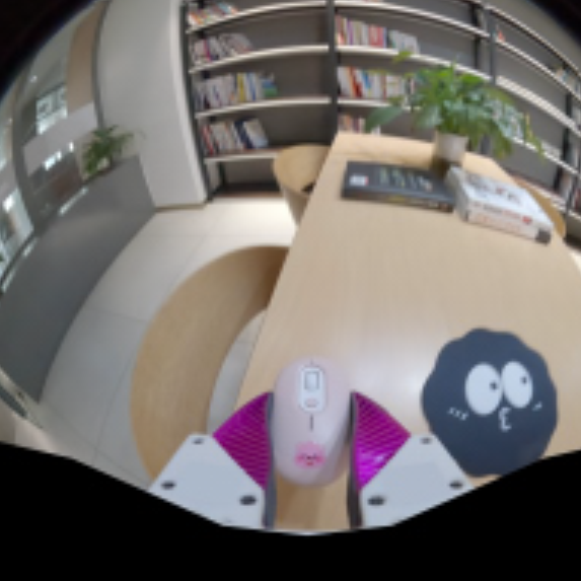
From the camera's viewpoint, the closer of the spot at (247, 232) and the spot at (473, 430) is the spot at (473, 430).
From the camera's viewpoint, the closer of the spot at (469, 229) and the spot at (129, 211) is the spot at (469, 229).
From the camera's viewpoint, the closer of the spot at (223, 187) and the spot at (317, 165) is the spot at (317, 165).
